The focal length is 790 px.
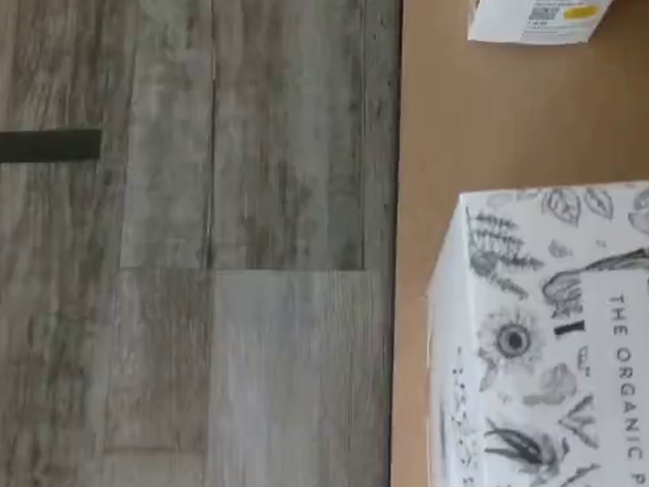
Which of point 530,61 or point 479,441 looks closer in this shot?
point 479,441

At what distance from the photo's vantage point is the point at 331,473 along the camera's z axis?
419mm

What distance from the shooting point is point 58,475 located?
427 millimetres

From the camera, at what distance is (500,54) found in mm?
378

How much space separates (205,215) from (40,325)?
0.11 m

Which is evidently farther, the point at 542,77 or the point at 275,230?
the point at 275,230

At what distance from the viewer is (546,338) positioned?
173 mm

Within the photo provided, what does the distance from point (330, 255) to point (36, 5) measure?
23.0 cm

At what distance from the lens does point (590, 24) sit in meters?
0.35

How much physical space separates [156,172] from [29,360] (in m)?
0.12

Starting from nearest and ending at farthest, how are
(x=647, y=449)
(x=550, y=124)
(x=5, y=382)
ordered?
(x=647, y=449) → (x=550, y=124) → (x=5, y=382)

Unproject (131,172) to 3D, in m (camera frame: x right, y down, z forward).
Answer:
(-0.109, -0.040, 0.457)

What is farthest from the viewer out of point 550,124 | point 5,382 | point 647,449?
point 5,382

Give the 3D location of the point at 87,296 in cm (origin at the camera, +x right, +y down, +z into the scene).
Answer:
(-12.9, 2.9, 44.4)

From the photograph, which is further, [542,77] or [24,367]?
[24,367]

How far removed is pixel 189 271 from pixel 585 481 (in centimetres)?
30.9

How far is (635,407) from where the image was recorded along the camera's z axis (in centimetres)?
16.6

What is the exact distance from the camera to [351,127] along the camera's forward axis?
455 mm

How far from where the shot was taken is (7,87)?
473 millimetres

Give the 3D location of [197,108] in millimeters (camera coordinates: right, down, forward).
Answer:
(-73, -77, 462)

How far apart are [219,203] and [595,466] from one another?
316 mm

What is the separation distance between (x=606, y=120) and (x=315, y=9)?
0.19 m

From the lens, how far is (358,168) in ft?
1.48
